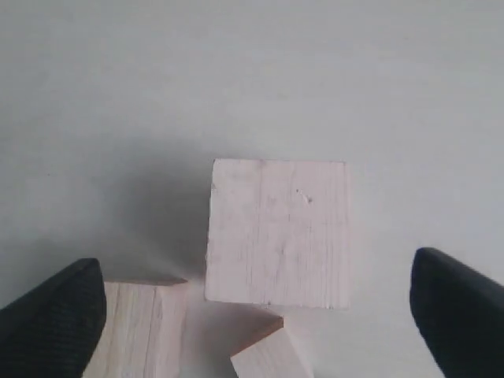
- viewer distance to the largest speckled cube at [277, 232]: 20.7 cm
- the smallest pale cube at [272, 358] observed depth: 24.4 cm
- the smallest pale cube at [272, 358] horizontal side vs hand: right
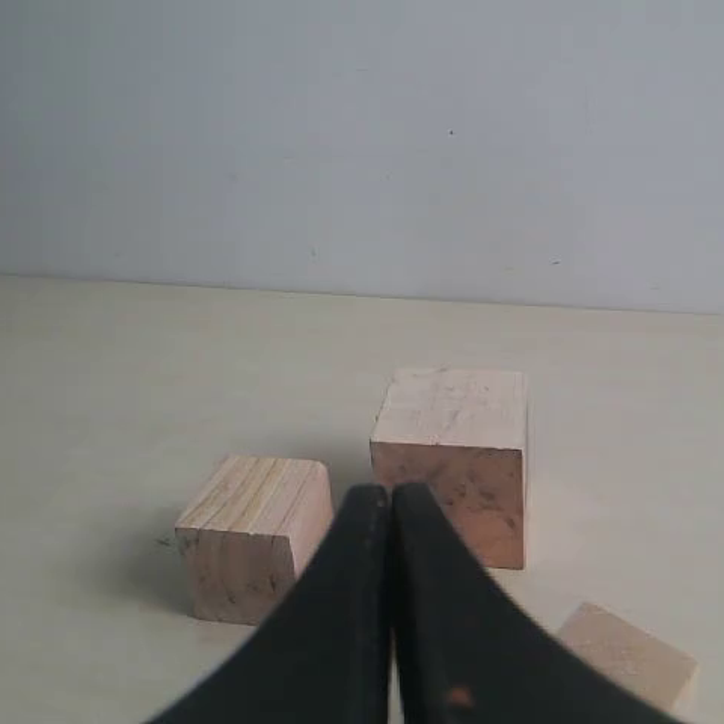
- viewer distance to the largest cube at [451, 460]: 37.6 cm
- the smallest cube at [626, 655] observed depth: 28.8 cm
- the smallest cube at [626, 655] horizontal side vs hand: right
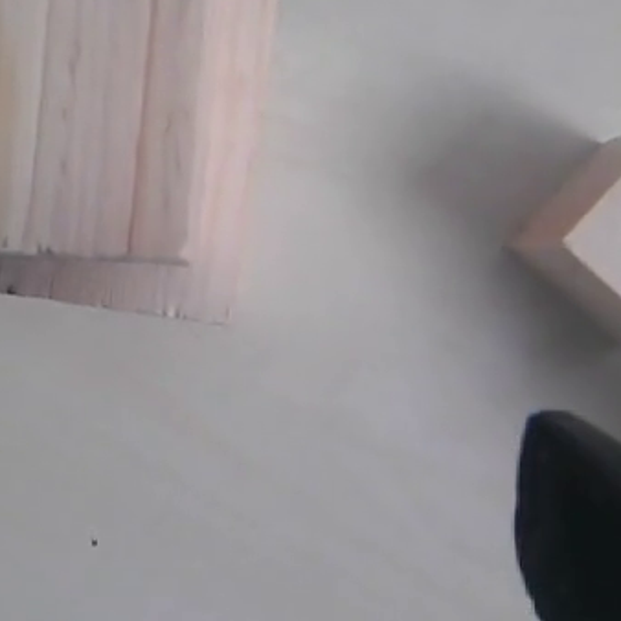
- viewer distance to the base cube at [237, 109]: 17.1 cm
